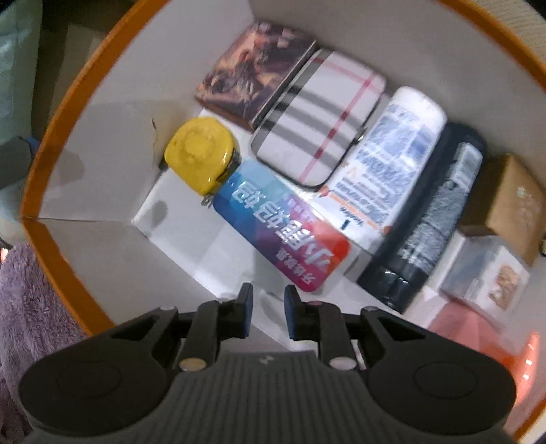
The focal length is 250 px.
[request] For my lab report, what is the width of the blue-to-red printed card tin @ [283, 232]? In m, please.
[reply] Around 0.049 m.
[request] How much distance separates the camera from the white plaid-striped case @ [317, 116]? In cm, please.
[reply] Around 16.1 cm.
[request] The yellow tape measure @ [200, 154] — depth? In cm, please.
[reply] Around 17.7 cm.
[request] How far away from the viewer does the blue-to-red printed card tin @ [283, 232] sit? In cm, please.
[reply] Around 17.5 cm.
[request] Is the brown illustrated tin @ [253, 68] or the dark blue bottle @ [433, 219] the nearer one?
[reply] The dark blue bottle.
